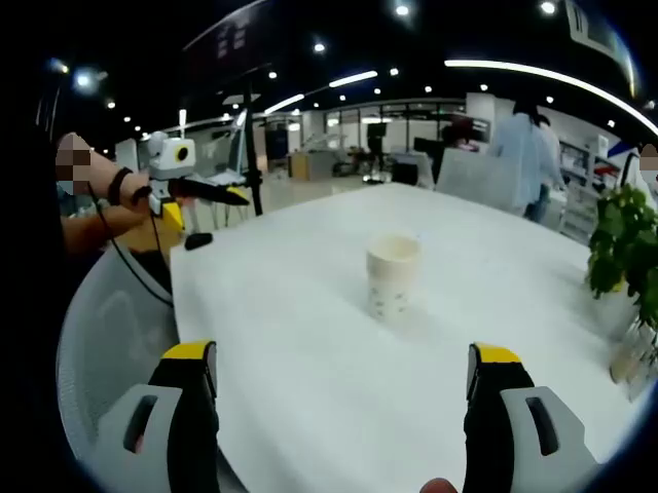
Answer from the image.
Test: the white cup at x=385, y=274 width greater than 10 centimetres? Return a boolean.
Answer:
False
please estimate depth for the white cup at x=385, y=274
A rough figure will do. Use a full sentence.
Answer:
The white cup at x=385, y=274 appears at a camera distance of 0.27 metres.
